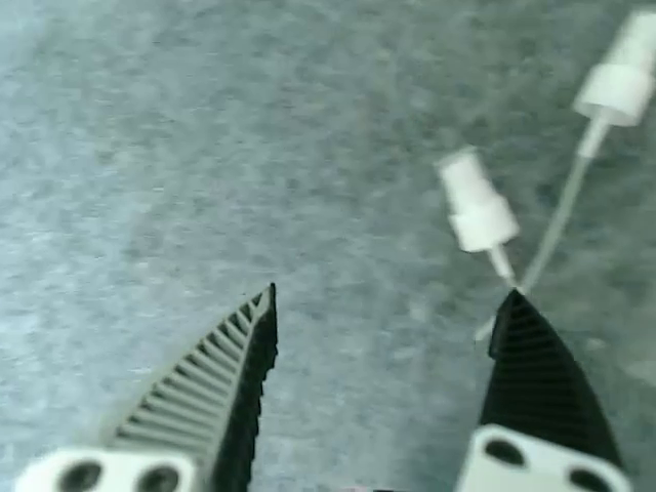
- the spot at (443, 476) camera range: 22.4 cm
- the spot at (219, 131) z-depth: 19.5 cm
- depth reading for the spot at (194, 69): 19.1 cm
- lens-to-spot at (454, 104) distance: 18.8 cm
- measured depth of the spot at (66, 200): 20.5 cm
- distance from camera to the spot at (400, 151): 19.2 cm
